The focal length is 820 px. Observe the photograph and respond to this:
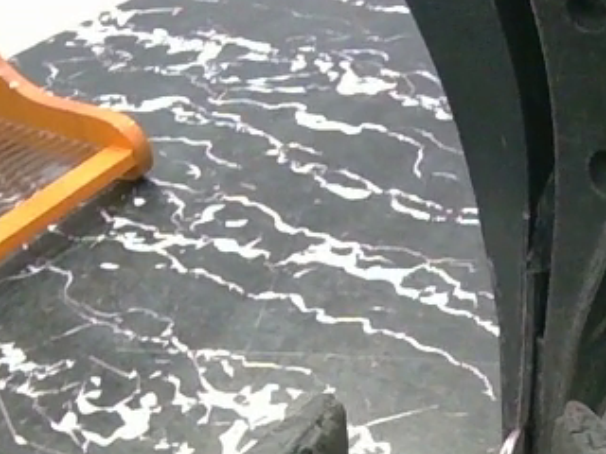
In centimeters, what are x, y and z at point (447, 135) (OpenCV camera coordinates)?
(9.0, -5.6, 50.6)

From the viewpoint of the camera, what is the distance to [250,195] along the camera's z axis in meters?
0.485

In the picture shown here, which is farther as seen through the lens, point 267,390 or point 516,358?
point 267,390

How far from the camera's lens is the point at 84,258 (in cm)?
46.2

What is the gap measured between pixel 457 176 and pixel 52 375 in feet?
0.770

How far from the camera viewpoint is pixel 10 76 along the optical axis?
1.783 feet

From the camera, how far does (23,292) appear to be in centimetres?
44.8

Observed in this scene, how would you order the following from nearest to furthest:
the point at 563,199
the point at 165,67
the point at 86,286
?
the point at 563,199
the point at 86,286
the point at 165,67

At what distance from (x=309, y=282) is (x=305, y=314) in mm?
24

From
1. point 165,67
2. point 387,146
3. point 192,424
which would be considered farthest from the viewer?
point 165,67

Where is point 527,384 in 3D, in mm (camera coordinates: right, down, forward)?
(51, 36, 178)

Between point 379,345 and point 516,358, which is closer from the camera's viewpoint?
point 516,358

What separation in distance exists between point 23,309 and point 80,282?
2.9cm

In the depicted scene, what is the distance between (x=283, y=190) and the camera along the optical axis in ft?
1.589

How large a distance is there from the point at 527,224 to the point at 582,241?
13mm

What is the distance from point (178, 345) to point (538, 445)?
0.240 m

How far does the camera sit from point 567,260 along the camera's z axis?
16.4cm

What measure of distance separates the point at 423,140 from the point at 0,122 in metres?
0.263

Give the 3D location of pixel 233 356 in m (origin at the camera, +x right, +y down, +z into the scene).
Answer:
(-0.030, 0.059, 0.379)

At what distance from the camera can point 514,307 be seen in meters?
0.176

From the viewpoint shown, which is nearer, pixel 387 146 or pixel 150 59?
pixel 387 146

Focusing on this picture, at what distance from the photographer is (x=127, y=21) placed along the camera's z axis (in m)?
0.735

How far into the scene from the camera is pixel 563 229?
0.536 ft
